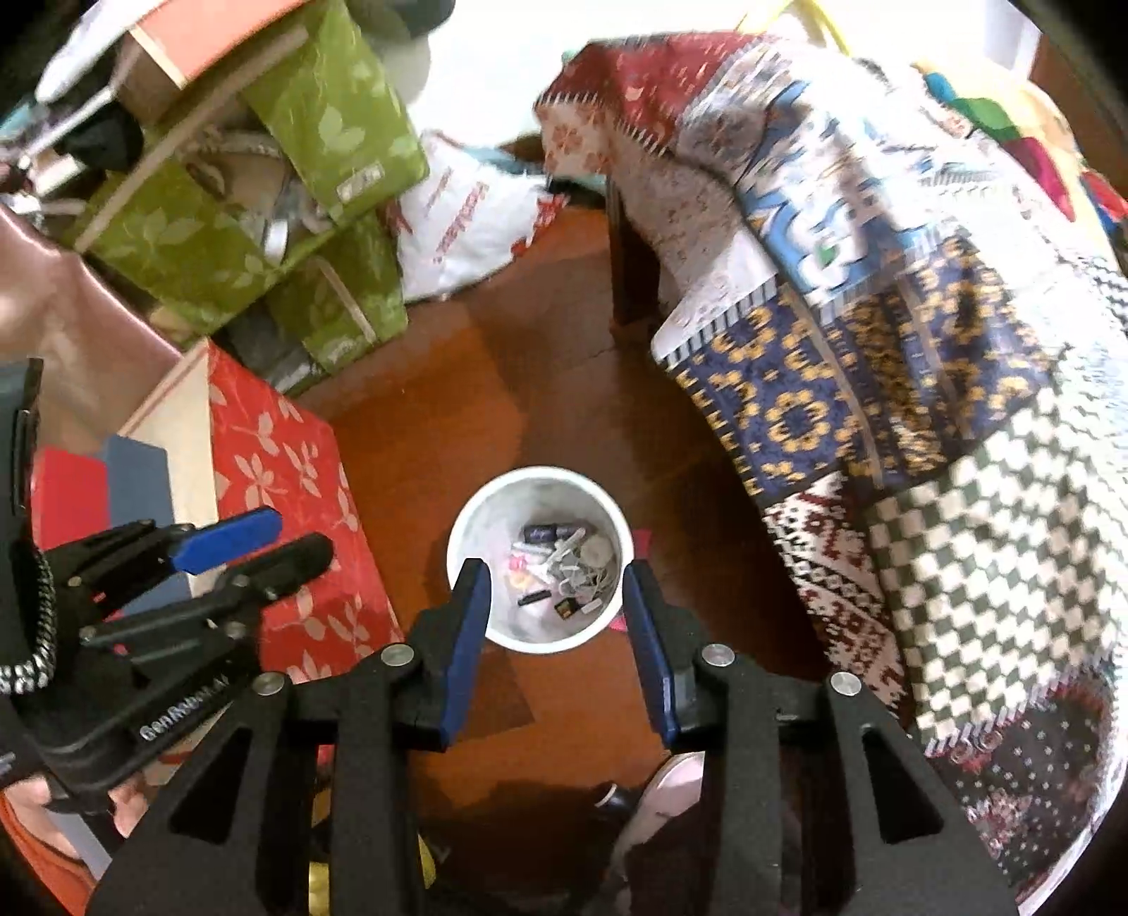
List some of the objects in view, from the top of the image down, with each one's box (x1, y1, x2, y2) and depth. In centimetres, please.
1. white plastic bag: [390, 131, 565, 302]; 66.3 cm
2. red floral box: [122, 342, 401, 681]; 40.8 cm
3. white plastic bowl: [446, 466, 634, 654]; 49.5 cm

